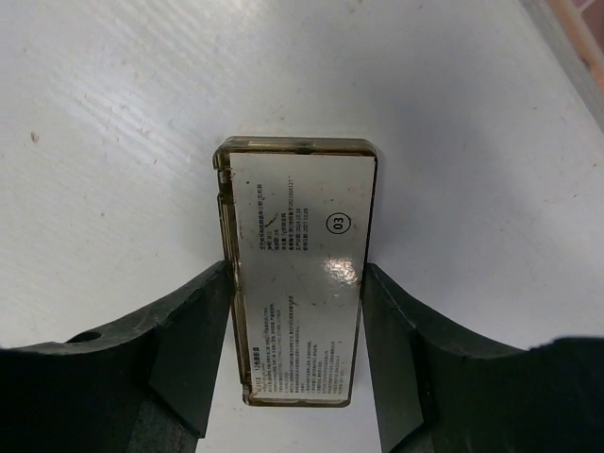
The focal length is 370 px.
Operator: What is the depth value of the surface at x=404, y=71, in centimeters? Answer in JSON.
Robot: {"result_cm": 11.2}
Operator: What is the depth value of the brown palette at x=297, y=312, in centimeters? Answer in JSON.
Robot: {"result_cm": 14.6}
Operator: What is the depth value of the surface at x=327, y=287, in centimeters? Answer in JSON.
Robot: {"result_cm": 14.0}
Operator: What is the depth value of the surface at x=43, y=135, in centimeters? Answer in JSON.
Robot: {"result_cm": 12.2}
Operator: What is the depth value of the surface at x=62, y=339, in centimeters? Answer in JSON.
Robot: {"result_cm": 17.1}
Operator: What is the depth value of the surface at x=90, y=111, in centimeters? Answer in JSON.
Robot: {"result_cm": 11.8}
